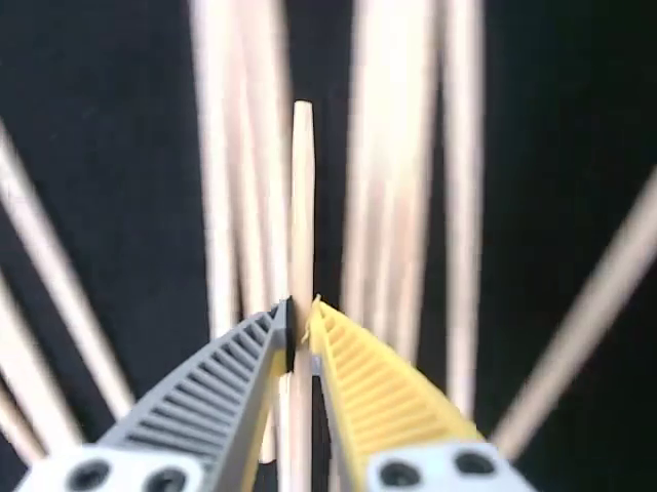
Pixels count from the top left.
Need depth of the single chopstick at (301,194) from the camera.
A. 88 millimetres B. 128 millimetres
B
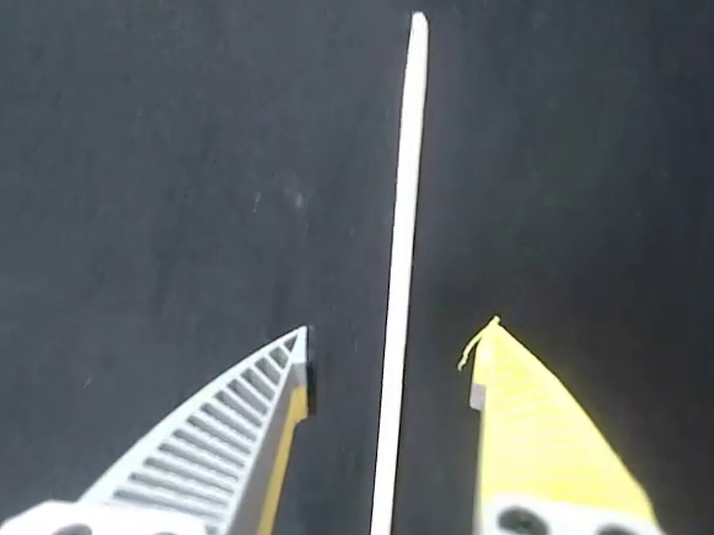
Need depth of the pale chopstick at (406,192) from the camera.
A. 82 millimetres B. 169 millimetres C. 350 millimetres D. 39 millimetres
B
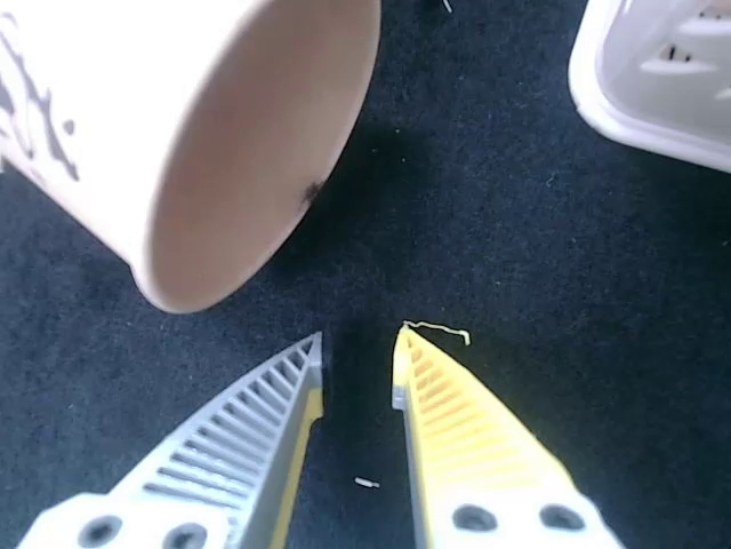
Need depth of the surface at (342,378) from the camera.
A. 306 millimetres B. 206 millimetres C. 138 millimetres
C
